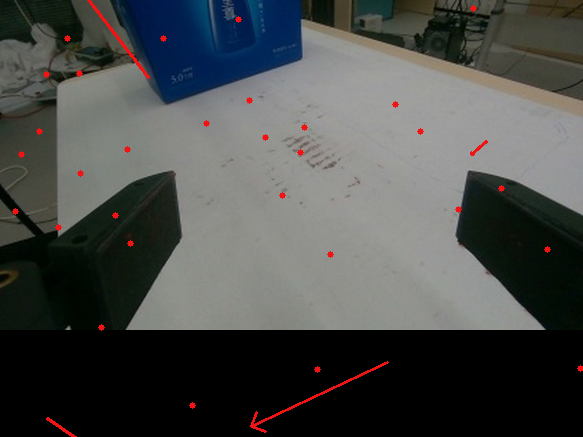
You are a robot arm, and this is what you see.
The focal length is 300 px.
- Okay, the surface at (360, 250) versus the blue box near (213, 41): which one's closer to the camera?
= surface at (360, 250)
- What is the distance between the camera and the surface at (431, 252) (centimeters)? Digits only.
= 15.6
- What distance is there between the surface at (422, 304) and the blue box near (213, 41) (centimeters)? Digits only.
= 33.0
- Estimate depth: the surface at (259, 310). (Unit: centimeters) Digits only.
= 14.7
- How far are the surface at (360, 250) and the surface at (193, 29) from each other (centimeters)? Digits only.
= 29.5
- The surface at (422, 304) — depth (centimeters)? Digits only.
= 13.7
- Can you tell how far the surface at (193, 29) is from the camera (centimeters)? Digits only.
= 32.8
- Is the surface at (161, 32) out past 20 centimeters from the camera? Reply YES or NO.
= YES
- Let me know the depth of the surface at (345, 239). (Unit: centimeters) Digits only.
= 17.0
